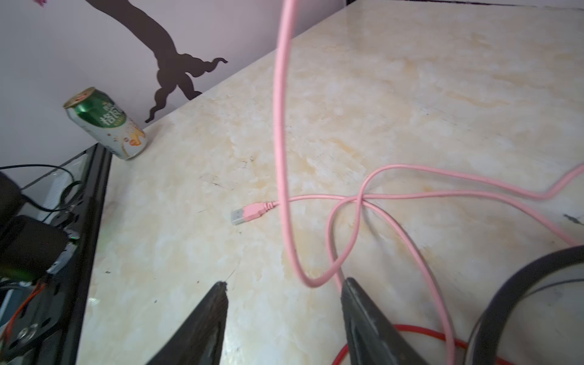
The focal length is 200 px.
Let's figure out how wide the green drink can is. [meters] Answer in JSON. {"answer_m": 0.063}
